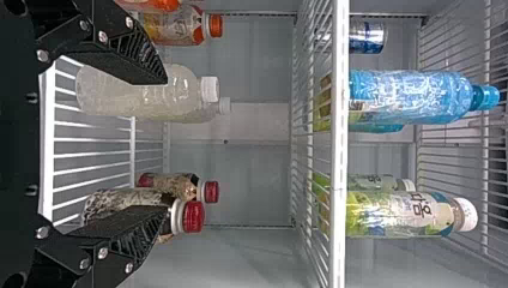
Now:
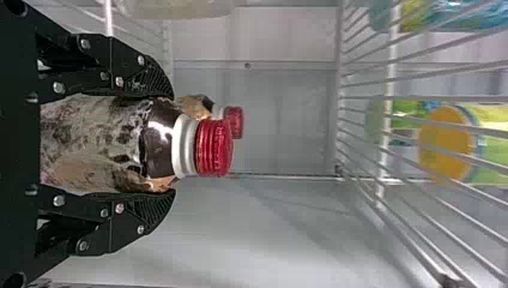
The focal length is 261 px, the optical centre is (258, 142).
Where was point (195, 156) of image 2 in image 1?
[183, 222]
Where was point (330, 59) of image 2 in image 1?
[285, 139]
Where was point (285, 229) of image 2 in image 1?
[243, 267]
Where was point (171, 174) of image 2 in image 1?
[170, 233]
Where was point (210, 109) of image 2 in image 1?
[195, 184]
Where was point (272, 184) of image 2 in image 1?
[242, 233]
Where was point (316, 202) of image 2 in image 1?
[271, 247]
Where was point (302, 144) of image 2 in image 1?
[267, 201]
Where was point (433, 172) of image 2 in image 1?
[320, 229]
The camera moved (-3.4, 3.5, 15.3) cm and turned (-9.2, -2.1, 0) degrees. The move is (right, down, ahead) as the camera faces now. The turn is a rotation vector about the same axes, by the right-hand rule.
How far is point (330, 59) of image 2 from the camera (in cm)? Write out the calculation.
Same point in image 1: (285, 139)
Lens distortion: small
With the camera's turn undone = (285, 139) rotated by (9.2, 2.1, 0) degrees = (295, 97)
Shift in y = 97 - 59 = 38 px
Pixels from centre = 97 - 142 = -45 px
Depth = (focal length * move down - pixels from centre * move ahead) / shift = (261 * 3.5 - (-45) * 15.3) / 38 = (913.5 - (-688.5)) / 38 = 1602 / 38 = 42.2 cm
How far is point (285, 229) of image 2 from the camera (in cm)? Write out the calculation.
Same point in image 1: (243, 267)
Lens distortion: small
With the camera's turn undone = (243, 267) rotated by (9.2, 2.1, 0) degrees = (253, 219)
Shift in x = 253 - 285 = -32 px
Pixels from centre = 253 - 258 = -5 px
Depth = (focal length * move right - pixels from centre * move ahead) / shift = (261 * (-3.4) - (-5) * 15.3) / (-32) = (-887.4 - (-76.5)) / (-32) = -810.9 / (-32) = 25.3 cm
